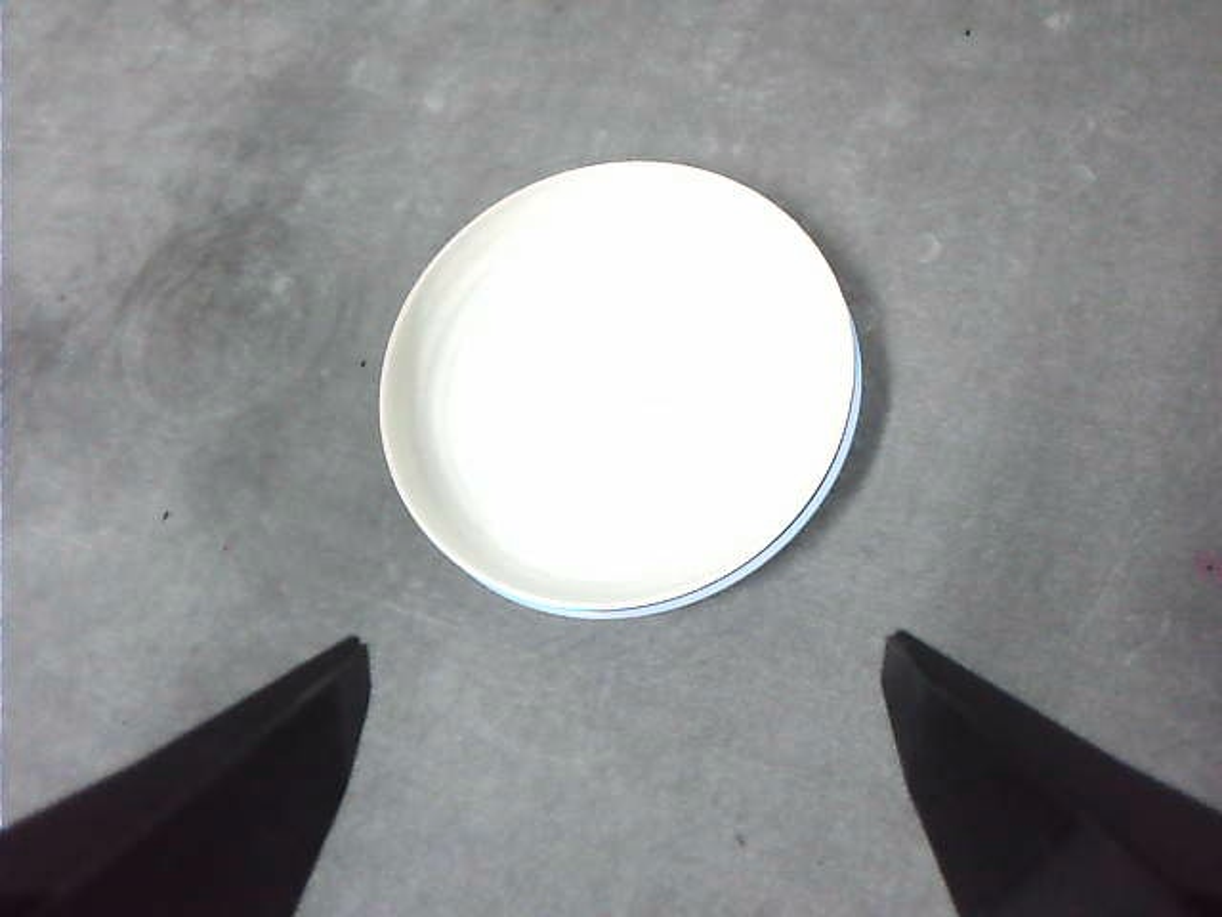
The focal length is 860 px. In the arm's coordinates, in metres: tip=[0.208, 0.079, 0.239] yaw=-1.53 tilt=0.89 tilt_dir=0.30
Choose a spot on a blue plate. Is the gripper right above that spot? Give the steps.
Blue plate: at (850, 411)
Where the gripper would land: (806, 807)
Offset right in the image ≈ 0.033 m
Offset up in the image ≈ 0.140 m
Image right, in the arm's axes = (cos(yaw), sin(yaw)) = (cos(-1.53), sin(-1.53)) = (0.041, -0.999)
Image up, in the arm's axes = (-sin(yaw), cos(yaw)) = (0.999, 0.041)
Move = offset right × image right + offset up × image up = 0.033 × (0.041, -0.999) + 0.140 × (0.999, 0.041) = (0.141, -0.027) m
Target = tip + move = (0.208, 0.079) + (0.141, -0.027) = (0.349, 0.052) m
Distance to move = √(0.141² + (-0.027)²) = 0.144 m
Lined up (within 0.02 m)? 0.144 ≥ 0.02, so no
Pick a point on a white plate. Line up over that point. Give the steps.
White plate: at (615, 383)
Where the gripper would land: (806, 807)
Offset right in the image ≈ -0.068 m
Offset up in the image ≈ 0.178 m
Image right, in the arm's axes = (cos(yaw), sin(yaw)) = (cos(-1.53), sin(-1.53)) = (0.041, -0.999)
Image up, in the arm's axes = (-sin(yaw), cos(yaw)) = (0.999, 0.041)
Move = offset right × image right + offset up × image up = -0.068 × (0.041, -0.999) + 0.178 × (0.999, 0.041) = (0.175, 0.075) m
Target = tip + move = (0.208, 0.079) + (0.175, 0.075) = (0.383, 0.154) m
Distance to move = √(0.175² + 0.075²) = 0.190 m
Lined up already (within 0.02 m)? 0.190 ≥ 0.02, so no
